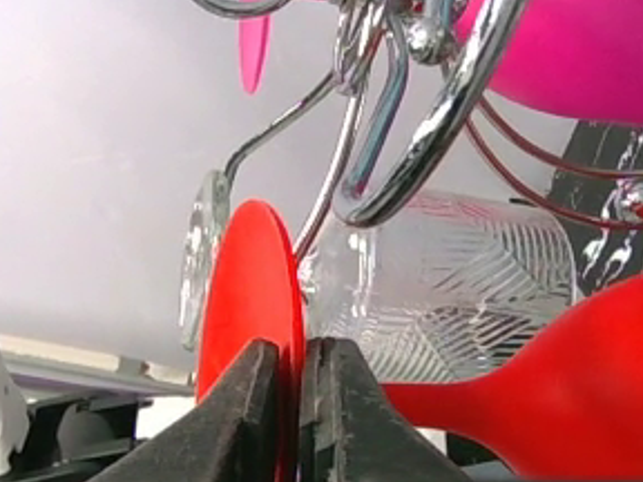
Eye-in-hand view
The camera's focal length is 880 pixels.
Question: Which is at a greater distance from the camera, the point at [603, 132] or the point at [498, 295]?
Answer: the point at [603, 132]

Question: distance from camera to the point at [269, 367]? No need to be exact.
Answer: 13 centimetres

Question: For this image, determine the depth of the point at [21, 335]. No need to be exact.
Answer: 89 centimetres

Question: How far does the point at [304, 389] sit from the point at [603, 132]? No need to be exact.
Answer: 66 centimetres

Question: From the point at [21, 335], how far is the point at [128, 159]? No need to be exact.
Answer: 23 centimetres

Question: Am I right that the point at [128, 159] is closer to the camera than the point at [304, 389], or not?
Answer: no

Question: What distance is the point at [561, 438] from the camera at? No need to be exact.
Answer: 18 centimetres

